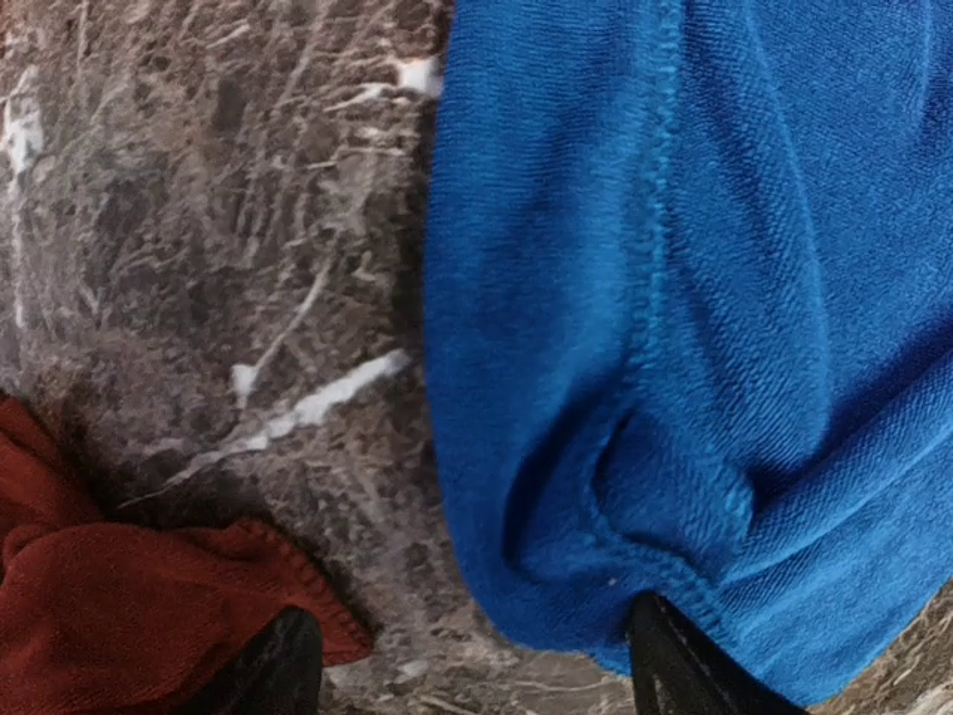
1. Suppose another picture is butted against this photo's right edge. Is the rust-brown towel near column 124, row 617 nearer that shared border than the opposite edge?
No
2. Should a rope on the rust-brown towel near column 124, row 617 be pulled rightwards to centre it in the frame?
Yes
